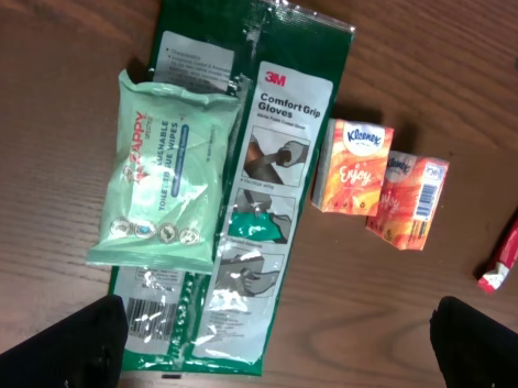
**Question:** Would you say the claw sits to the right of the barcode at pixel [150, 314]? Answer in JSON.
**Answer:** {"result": true}

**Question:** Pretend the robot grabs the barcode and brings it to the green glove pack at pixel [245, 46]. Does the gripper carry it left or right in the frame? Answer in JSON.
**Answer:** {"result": "right"}

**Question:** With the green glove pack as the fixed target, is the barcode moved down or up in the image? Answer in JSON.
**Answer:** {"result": "up"}

